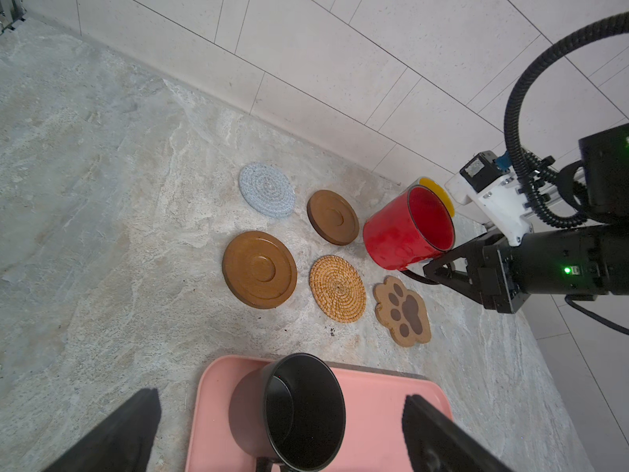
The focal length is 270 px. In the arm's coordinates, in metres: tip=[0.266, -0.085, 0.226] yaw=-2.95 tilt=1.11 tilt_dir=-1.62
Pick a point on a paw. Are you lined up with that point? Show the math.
Paw: at (401, 308)
Where the gripper would land if lowered straight down: (179, 427)
Offset right in the picture: about 0.341 m
Offset up in the picture: about 0.167 m
Picture right, in the arm's axes = (cos(yaw), sin(yaw)) = (cos(-2.95), sin(-2.95)) = (-0.982, -0.190)
Picture up, in the arm's axes = (-sin(yaw), cos(yaw)) = (0.190, -0.982)
Move = offset right * picture right + offset up * picture up = 0.341 * (-0.982, -0.190) + 0.167 * (0.190, -0.982) = (-0.303, -0.229) m
Target = tip + move = (0.266, -0.085) + (-0.303, -0.229) = (-0.037, -0.314) m
Length of the move = sqrt((-0.303)^2 + (-0.229)^2) = 0.380 m
Lined up (within 0.02 m)? 0.380 >= 0.02, so no
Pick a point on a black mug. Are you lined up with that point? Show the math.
Black mug: at (288, 415)
Where the gripper would land if lowered straight down: (179, 427)
Offset right in the picture: about 0.116 m
Offset up in the picture: about 0.011 m
Picture right, in the arm's axes = (cos(yaw), sin(yaw)) = (cos(-2.95), sin(-2.95)) = (-0.982, -0.190)
Picture up, in the arm's axes = (-sin(yaw), cos(yaw)) = (0.190, -0.982)
Move = offset right * picture right + offset up * picture up = 0.116 * (-0.982, -0.190) + 0.011 * (0.190, -0.982) = (-0.112, -0.033) m
Target = tip + move = (0.266, -0.085) + (-0.112, -0.033) = (0.154, -0.118) m
Length of the move = sqrt((-0.112)^2 + (-0.033)^2) = 0.117 m
Lined up (within 0.02 m)? 0.117 >= 0.02, so no
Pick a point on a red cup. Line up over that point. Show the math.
Red cup: at (409, 232)
Where the gripper would land if lowered straight down: (179, 427)
Offset right in the picture: about 0.215 m
Offset up in the picture: about 0.189 m
Picture right, in the arm's axes = (cos(yaw), sin(yaw)) = (cos(-2.95), sin(-2.95)) = (-0.982, -0.190)
Picture up, in the arm's axes = (-sin(yaw), cos(yaw)) = (0.190, -0.982)
Move = offset right * picture right + offset up * picture up = 0.215 * (-0.982, -0.190) + 0.189 * (0.190, -0.982) = (-0.175, -0.226) m
Target = tip + move = (0.266, -0.085) + (-0.175, -0.226) = (0.091, -0.311) m
Length of the move = sqrt((-0.175)^2 + (-0.226)^2) = 0.286 m
Lined up before moving (within 0.02 m)? 0.286 >= 0.02, so no
